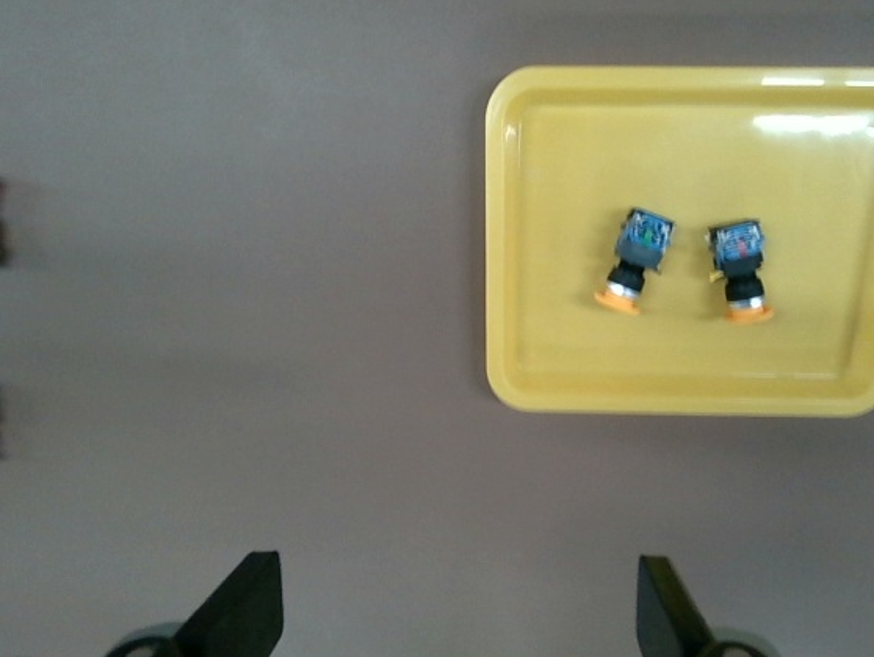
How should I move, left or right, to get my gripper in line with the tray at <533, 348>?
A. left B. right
B
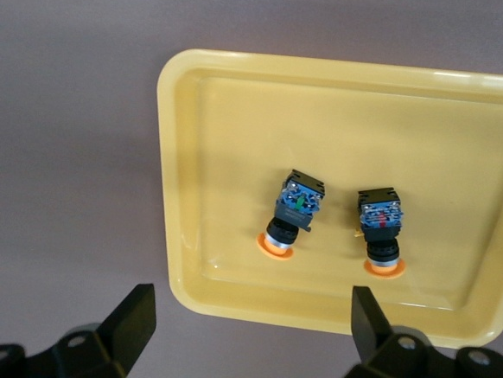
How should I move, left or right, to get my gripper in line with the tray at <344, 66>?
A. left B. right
B
